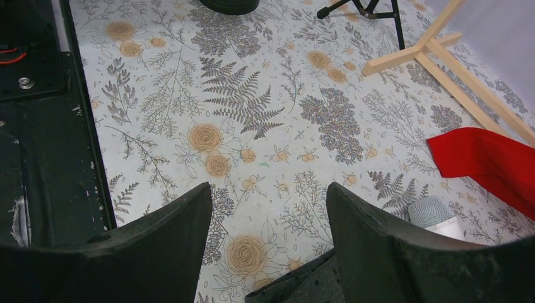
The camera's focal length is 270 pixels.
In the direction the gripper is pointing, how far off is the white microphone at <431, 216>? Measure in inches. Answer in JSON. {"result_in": 2.3}
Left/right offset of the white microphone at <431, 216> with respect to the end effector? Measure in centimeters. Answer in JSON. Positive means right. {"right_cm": 17.9}
